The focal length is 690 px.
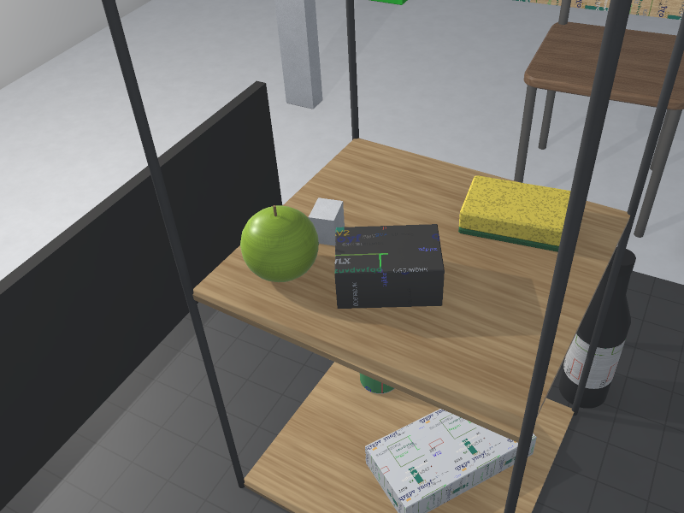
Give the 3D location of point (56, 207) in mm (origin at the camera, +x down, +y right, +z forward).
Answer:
(-168, -978, 2343)

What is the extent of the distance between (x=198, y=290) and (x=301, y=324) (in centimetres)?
10.4

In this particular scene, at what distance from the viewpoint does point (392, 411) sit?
34.39 inches

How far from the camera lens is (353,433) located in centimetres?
85.2

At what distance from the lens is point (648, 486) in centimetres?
78.6

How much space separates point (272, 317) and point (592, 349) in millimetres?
404

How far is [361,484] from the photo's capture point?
2.622 ft

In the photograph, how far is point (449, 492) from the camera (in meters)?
0.766

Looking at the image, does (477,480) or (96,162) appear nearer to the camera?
(477,480)

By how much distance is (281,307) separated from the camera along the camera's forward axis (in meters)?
0.584

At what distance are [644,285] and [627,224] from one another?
1.395 ft

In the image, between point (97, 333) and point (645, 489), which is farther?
point (97, 333)

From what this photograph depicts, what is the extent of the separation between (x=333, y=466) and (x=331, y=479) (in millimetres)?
17

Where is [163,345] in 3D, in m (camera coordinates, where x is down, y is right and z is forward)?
(0.129, -0.257, 0.987)

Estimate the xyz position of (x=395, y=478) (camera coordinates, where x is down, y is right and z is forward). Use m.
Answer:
(0.247, 0.059, 0.762)

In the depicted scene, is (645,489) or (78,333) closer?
(645,489)

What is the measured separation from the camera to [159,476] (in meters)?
0.828

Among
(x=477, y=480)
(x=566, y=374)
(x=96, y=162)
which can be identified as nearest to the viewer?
(x=477, y=480)

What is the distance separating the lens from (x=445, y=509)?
771mm

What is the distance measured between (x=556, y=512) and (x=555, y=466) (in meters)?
0.059

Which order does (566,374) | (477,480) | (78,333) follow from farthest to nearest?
(78,333) > (566,374) > (477,480)

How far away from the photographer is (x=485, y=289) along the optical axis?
0.588 metres

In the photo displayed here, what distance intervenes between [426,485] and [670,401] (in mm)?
353
